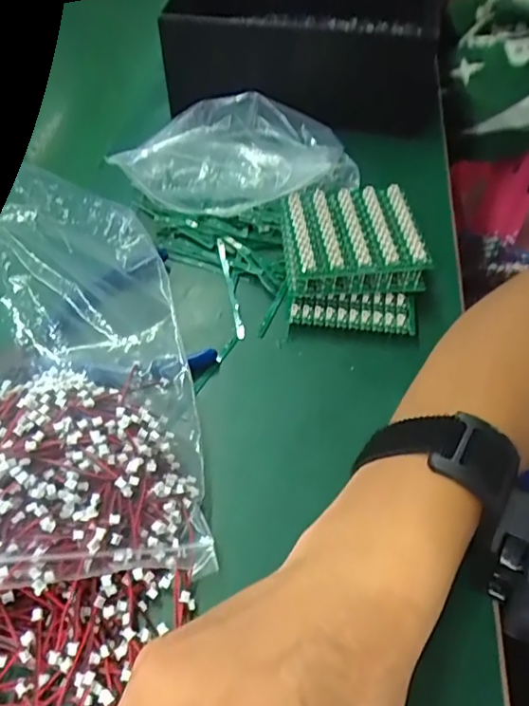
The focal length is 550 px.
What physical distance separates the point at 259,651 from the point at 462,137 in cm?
109.2

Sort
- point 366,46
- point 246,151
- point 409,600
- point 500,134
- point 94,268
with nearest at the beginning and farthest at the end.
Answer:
point 409,600
point 94,268
point 246,151
point 366,46
point 500,134

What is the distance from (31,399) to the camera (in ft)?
0.891

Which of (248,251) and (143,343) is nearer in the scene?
(143,343)

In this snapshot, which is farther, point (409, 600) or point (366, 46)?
point (366, 46)

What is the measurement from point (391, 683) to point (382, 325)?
0.223 meters

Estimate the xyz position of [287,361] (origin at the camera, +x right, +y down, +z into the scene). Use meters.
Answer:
(0.015, 0.005, 0.350)

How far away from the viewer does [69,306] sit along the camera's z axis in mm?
302

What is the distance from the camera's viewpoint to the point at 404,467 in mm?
217

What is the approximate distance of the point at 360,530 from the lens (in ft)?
0.652

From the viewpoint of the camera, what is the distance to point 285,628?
0.166 m

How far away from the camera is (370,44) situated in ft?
2.070

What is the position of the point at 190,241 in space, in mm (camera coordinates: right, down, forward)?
(-56, -84, 419)

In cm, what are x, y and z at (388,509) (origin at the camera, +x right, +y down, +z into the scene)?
(4.6, 5.7, 20.4)

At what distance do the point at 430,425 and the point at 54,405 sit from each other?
0.584 feet

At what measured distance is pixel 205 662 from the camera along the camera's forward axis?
15.4cm

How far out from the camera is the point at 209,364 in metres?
0.346

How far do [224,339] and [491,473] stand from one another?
196 mm

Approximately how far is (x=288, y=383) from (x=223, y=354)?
47 mm

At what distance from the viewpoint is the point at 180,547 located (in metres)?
0.265

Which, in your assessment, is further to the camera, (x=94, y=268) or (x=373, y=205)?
(x=373, y=205)

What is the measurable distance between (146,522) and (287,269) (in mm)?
189

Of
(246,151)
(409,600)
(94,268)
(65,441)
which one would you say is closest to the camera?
(409,600)
